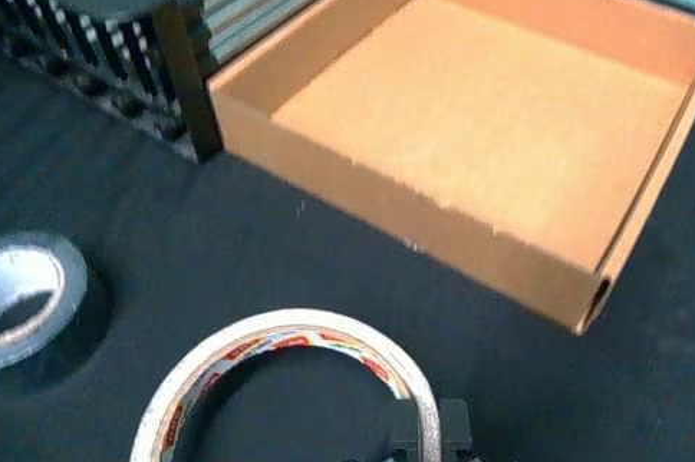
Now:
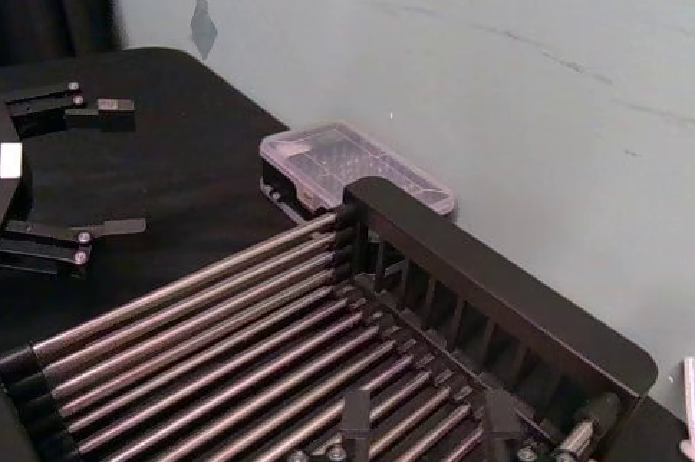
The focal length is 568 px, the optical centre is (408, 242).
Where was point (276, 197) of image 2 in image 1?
out of view
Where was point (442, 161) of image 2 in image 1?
out of view
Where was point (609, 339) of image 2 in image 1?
out of view
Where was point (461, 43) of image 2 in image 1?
out of view
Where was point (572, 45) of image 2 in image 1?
out of view
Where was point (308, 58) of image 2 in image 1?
out of view
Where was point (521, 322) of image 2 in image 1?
out of view
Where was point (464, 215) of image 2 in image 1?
out of view
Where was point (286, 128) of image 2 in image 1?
out of view
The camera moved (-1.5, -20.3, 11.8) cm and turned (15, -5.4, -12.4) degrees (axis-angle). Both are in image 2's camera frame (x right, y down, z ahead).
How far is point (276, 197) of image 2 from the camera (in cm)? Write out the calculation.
Match in image 1: out of view, so can't triangulate
Estimated depth ≈ 48.7 cm
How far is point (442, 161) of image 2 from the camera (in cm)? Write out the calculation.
Match in image 1: out of view, so can't triangulate
Estimated depth ≈ 46.3 cm
